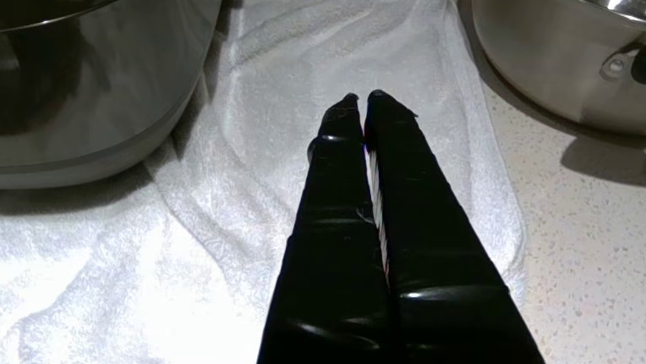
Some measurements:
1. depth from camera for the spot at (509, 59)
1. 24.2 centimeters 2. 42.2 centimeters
2. 42.2 centimeters
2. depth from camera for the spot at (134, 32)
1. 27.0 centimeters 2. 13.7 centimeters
1. 27.0 centimeters
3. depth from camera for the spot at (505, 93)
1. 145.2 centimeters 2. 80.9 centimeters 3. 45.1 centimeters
3. 45.1 centimeters
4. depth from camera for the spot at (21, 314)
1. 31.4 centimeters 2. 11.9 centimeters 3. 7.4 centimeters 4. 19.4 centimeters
1. 31.4 centimeters
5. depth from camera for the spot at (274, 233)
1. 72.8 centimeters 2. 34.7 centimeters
2. 34.7 centimeters
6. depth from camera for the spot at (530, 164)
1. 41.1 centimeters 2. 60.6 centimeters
1. 41.1 centimeters
